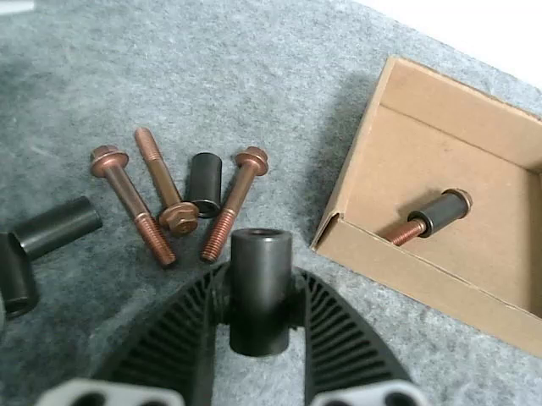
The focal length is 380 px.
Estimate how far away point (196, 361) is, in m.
0.09
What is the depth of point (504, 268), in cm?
23.1
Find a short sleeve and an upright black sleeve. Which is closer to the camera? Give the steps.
Short sleeve: at (203, 182), depth ≈ 20.1 cm
Upright black sleeve: at (261, 245), depth ≈ 11.3 cm
Comparison: 11.3 < 20.1
Closer: upright black sleeve
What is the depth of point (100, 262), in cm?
17.9
